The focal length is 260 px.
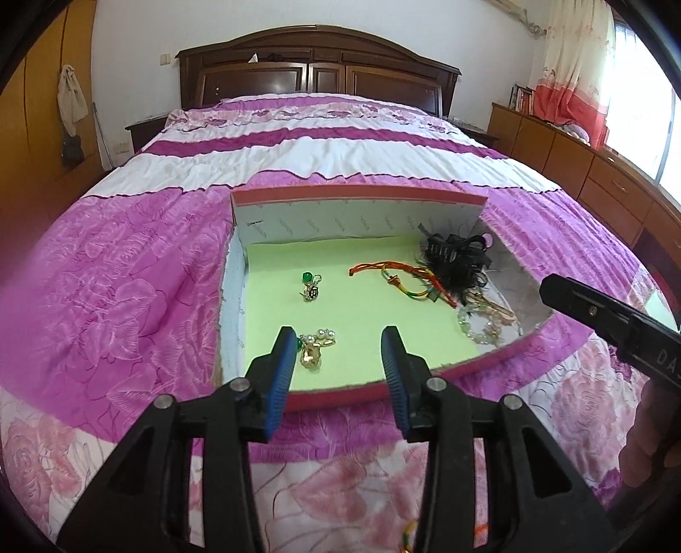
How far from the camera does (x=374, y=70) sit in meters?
1.38

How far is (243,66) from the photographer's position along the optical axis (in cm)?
122.5

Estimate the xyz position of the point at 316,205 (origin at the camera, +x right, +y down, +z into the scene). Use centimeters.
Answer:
(-1.8, -6.1, 23.4)

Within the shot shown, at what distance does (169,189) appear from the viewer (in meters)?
0.39

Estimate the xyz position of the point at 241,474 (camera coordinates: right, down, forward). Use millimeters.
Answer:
(-22, 47, 44)

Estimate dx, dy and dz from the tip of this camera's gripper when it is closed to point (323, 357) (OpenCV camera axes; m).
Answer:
(-0.010, 0.031, 0.064)

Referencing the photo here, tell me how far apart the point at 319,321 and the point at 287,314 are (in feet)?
0.09

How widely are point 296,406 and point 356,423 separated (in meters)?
0.04

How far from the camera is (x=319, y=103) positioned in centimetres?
114.3

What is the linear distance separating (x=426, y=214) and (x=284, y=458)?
25.7 cm

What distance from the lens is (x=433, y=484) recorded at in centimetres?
4.1

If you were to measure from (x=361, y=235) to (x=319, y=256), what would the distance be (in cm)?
4.9

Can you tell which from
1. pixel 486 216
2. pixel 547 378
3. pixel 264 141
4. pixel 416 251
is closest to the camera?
pixel 547 378

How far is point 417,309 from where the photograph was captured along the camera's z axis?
0.775ft

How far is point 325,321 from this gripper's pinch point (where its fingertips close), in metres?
0.09

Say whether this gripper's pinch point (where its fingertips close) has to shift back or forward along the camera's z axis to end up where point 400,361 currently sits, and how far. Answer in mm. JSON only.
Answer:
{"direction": "back", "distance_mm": 40}

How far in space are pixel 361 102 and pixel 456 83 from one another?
1062 mm

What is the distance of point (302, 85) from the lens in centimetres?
136.9

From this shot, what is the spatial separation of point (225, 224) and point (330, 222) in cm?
12.8

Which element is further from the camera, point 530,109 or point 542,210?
point 530,109

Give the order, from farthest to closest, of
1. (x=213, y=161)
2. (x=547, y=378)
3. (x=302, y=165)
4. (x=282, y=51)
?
(x=282, y=51) → (x=213, y=161) → (x=302, y=165) → (x=547, y=378)

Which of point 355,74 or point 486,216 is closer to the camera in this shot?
point 486,216

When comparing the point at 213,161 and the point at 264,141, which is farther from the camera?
the point at 264,141

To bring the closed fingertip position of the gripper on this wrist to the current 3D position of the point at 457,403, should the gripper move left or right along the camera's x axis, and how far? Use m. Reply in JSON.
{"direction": "right", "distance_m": 0.037}

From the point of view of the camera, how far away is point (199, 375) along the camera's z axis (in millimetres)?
166

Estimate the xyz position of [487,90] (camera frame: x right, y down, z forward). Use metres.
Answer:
(1.317, -1.574, 1.577)

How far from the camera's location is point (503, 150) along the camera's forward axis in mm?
1675
